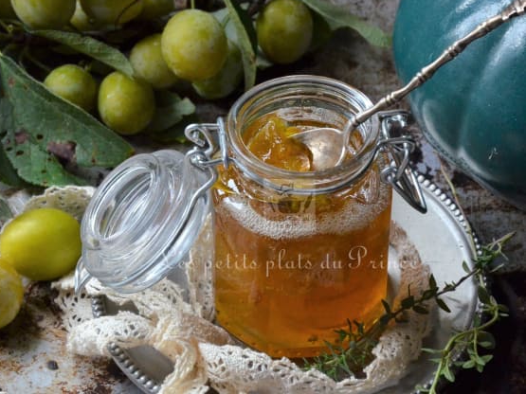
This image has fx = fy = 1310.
How far back from the lens is the metal wire clasp located at (x=400, y=158)?
=> ~49.4 centimetres
How far do you reckon the metal wire clasp located at (x=400, y=158) is from the amber jam located at (x=297, y=242)?
=> ~5.6 centimetres
What's the depth of the amber jam located at (x=297, y=242) in this frame?
=> ~47.0 centimetres
Could you tell me how far apart the thyme sprig located at (x=446, y=356) and the jar of jam located at (x=264, y=215) really are?
=> ~8.5 centimetres
Work out how far the thyme sprig located at (x=446, y=356) is from the camera's viewpoint.
=> ~48.1 centimetres
camera to the jar of jam located at (x=264, y=215) distance pls
=> ~47.2 centimetres
From this vantage point, how far off is the glass jar lid?
=> ~48.0 centimetres
Of the spot at (x=322, y=8) and the spot at (x=263, y=311), is the latter farther from the camera?
=> no
